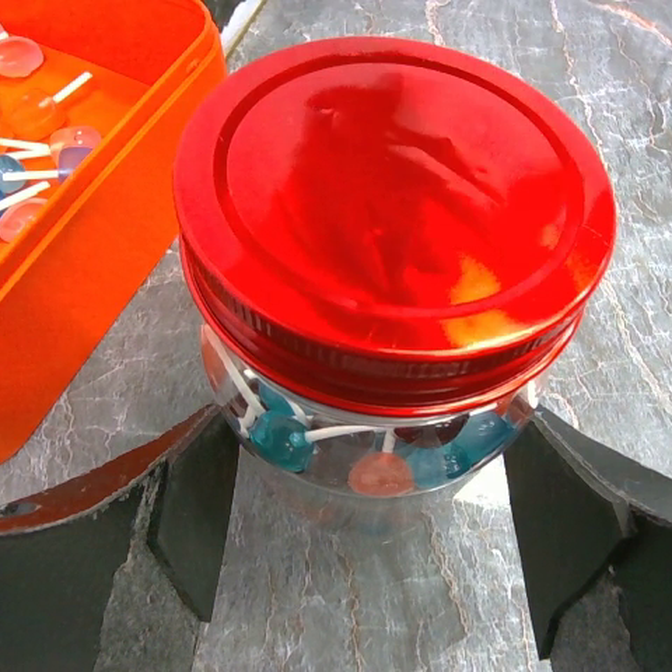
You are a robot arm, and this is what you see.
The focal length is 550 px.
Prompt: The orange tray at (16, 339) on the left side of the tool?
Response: Yes

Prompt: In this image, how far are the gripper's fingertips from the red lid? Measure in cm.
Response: Roughly 8.6 centimetres

